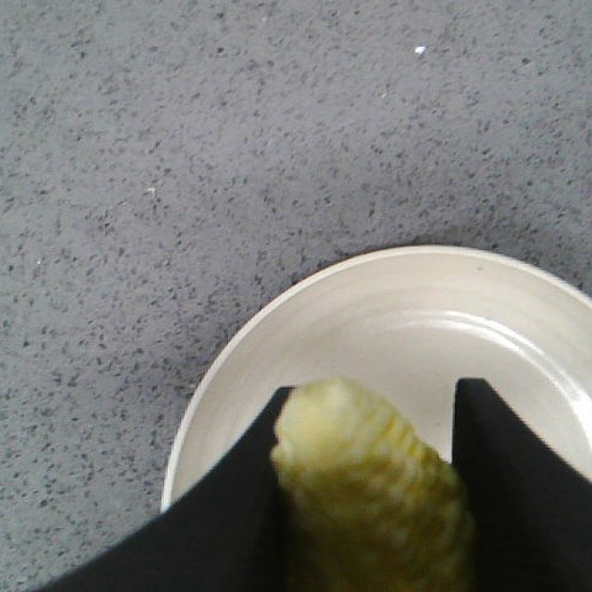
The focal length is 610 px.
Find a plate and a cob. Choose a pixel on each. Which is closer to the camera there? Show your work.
Plate: pixel (528, 334), depth ≈ 24.6 cm
Cob: pixel (369, 482), depth ≈ 8.8 cm
Compare the depths: 8.8 < 24.6
Answer: cob
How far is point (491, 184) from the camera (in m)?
0.272
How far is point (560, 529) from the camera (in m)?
0.069
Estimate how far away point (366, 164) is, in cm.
27.4
